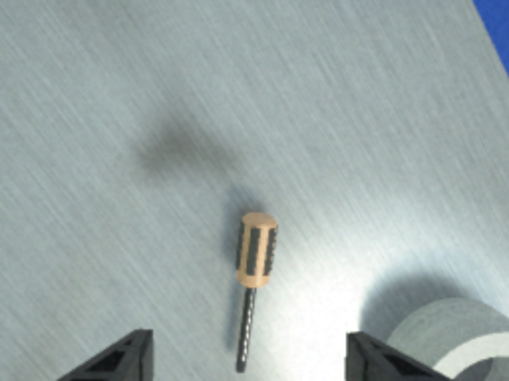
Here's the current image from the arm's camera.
Along the gripper's pointing direction, the roll of tape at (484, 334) lies ahead of the fingertips by 12.9cm.
From the lens, the screwdriver is about 28.2cm away.
To center on the screwdriver, the arm must translate right.
Point (195, 96) sits 27.9cm from the camera.
In the plane at right angles to the fingers, the tool must move to align with point (195, 96) by 2.6cm to the left and 9.8cm up.
To grasp the roll of tape, the jaws have to slide right.
Projected onto the approach axis, the distance from the fingertips to point (321, 266) comes to 16.2cm.
Point (321, 266) is positioned to the gripper's right.
